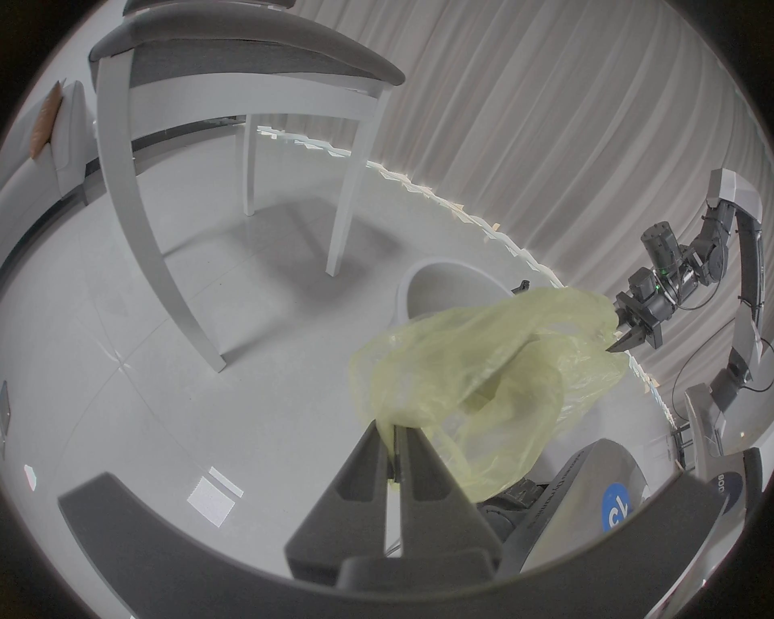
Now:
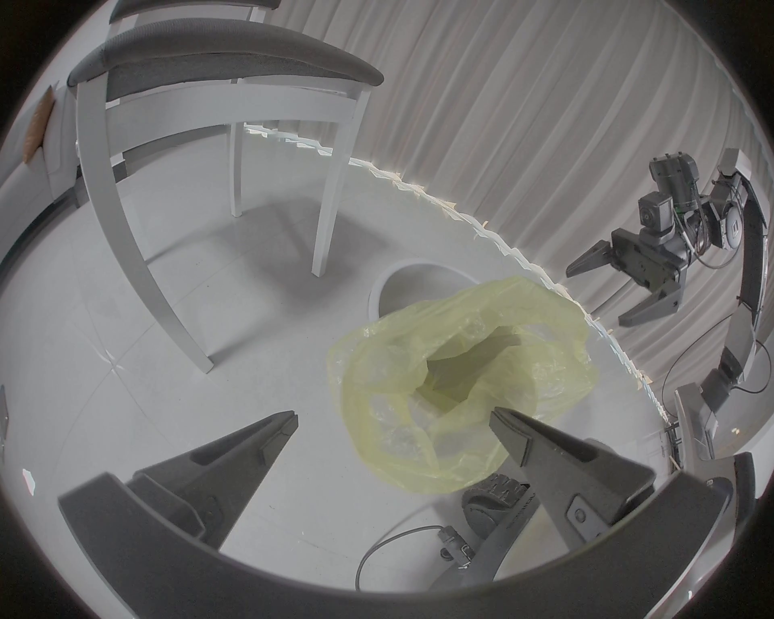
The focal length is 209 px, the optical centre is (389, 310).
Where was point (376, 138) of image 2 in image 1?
[385, 139]
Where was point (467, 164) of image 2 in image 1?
[477, 166]
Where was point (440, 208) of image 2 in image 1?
[449, 210]
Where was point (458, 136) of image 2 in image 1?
[468, 138]
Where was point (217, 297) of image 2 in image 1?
[229, 295]
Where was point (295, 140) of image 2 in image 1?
[304, 141]
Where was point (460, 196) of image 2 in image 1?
[470, 198]
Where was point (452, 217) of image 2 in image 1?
[461, 219]
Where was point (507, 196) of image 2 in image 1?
[516, 198]
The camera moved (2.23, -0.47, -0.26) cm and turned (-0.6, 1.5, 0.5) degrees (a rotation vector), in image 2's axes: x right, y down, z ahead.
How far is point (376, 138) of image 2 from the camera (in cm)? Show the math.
In image 1: (385, 139)
Lens distortion: too large to triangulate
Depth ≈ 107.9 cm
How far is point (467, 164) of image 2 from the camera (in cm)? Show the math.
In image 1: (477, 166)
Lens distortion: too large to triangulate
Depth ≈ 99.0 cm
